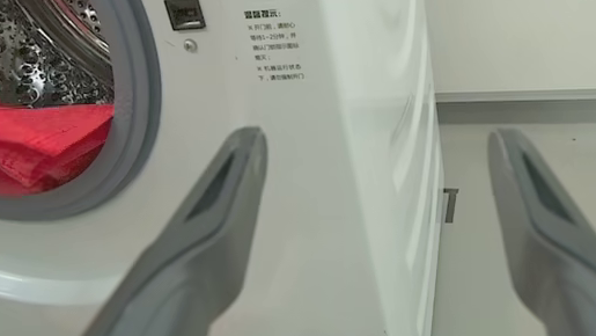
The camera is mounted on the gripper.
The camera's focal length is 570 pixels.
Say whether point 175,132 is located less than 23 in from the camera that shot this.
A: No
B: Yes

B

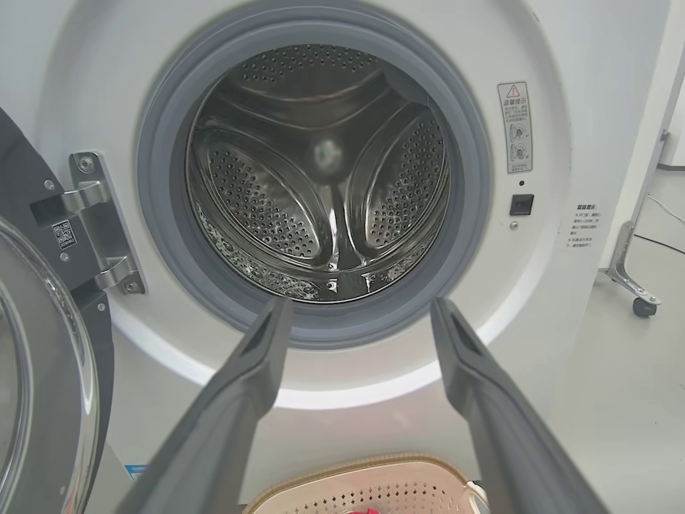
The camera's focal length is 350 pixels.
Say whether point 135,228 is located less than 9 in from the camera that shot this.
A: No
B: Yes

A

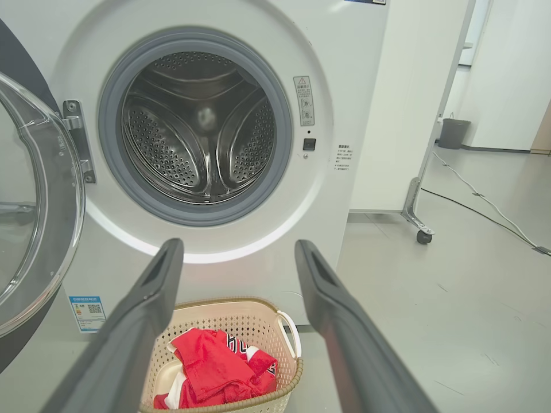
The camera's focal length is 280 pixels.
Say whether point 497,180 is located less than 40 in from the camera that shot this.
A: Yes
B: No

B

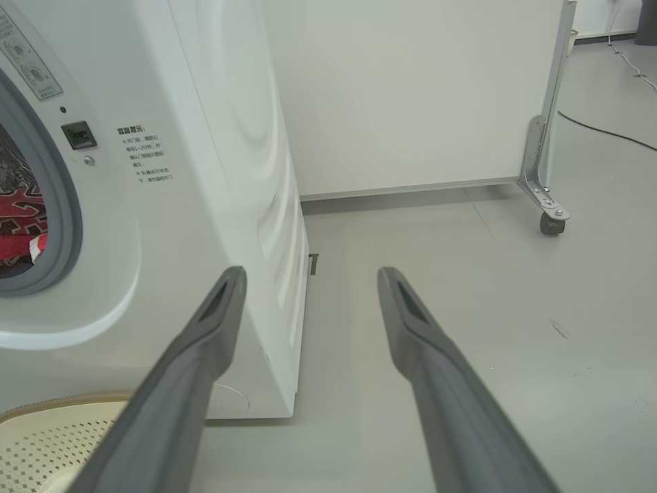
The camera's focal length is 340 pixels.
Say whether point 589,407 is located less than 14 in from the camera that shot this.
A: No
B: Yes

A

